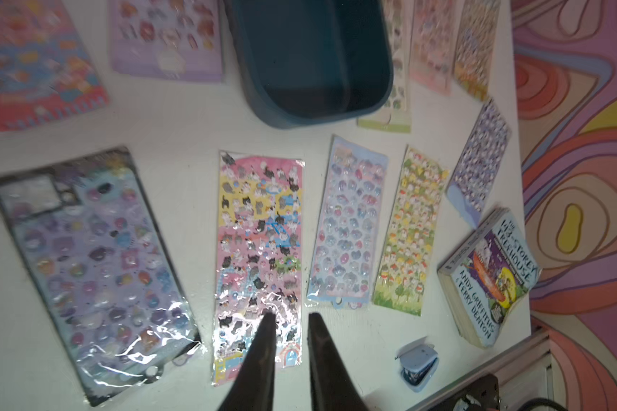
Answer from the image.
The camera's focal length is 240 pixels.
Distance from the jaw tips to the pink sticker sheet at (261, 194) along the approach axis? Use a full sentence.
Projected onto the approach axis, the distance from the fingertips to the pink sticker sheet at (261, 194) comes to 17.4 cm.
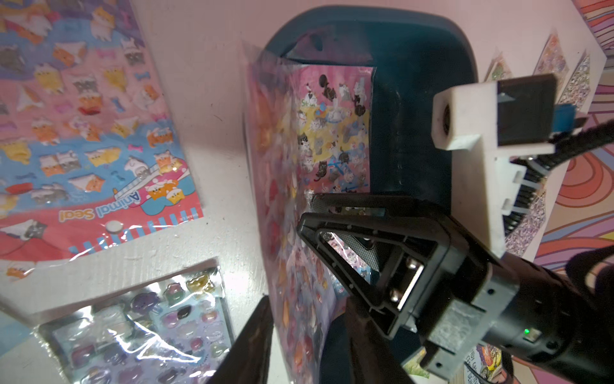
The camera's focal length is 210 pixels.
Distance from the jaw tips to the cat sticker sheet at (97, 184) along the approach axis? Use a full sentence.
Projected onto the approach axis, the distance from the fingertips to the cat sticker sheet at (97, 184) comes to 4.5 cm.
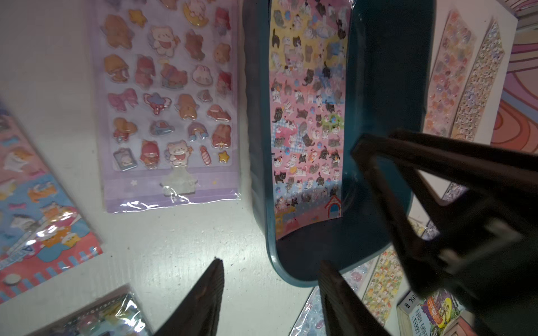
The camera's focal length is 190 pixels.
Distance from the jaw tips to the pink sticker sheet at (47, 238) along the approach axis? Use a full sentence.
Projected onto the approach axis, the distance from the fingertips to the pink sticker sheet at (47, 238) comes to 2.8 cm.
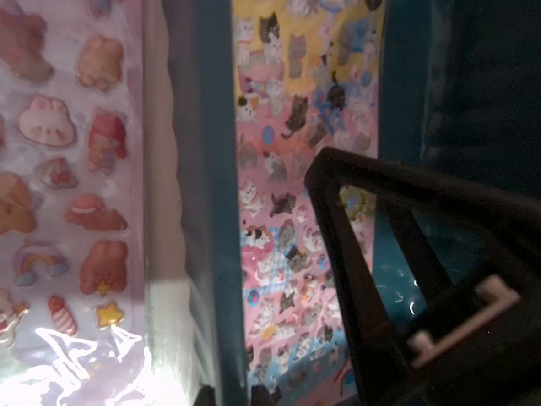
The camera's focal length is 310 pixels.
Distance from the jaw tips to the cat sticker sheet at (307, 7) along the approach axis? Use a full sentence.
Projected onto the approach axis, the distance from the fingertips to the cat sticker sheet at (307, 7) comes to 8.3 cm.
